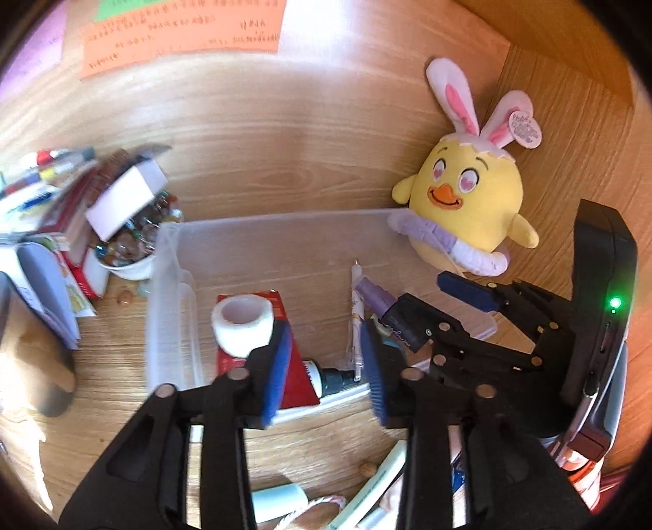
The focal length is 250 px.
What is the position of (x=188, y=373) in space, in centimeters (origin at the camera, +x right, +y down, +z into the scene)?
(-10.7, 8.5, 15.9)

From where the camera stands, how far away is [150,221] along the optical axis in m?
0.198

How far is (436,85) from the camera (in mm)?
227

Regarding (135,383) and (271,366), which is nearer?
(271,366)

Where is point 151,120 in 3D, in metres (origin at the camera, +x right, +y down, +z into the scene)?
(-0.175, -0.145, 0.176)

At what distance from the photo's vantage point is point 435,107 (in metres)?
0.266

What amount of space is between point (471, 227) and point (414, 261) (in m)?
0.080

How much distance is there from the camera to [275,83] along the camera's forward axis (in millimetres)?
200

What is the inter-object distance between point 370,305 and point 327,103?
217 millimetres

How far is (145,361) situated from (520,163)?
49.7 centimetres

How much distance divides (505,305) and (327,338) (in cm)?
15.7

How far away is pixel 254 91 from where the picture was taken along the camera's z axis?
0.199 meters

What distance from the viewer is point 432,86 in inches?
9.16

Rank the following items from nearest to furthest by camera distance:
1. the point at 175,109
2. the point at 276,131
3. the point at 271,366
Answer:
the point at 271,366 < the point at 175,109 < the point at 276,131

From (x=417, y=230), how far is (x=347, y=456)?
23.3 centimetres

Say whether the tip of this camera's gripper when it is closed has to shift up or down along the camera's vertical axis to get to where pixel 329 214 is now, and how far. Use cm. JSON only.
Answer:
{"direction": "up", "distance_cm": 8.1}

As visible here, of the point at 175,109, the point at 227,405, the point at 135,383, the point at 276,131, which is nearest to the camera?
the point at 227,405

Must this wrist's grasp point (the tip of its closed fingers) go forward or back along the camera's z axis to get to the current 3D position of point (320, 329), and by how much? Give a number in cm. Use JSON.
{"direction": "forward", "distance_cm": 10.0}

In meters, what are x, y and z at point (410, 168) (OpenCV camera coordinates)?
(0.126, -0.141, 0.337)

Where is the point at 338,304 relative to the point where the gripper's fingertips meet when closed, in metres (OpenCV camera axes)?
(0.014, 0.007, 0.123)

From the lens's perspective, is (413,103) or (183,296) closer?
(183,296)

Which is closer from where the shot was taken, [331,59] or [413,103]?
[331,59]

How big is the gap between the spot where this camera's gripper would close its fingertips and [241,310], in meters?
0.057

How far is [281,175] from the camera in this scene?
0.936 ft

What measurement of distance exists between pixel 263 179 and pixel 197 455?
28.9 cm

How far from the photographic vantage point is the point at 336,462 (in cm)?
15.0

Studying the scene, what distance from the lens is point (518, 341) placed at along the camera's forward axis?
258 millimetres
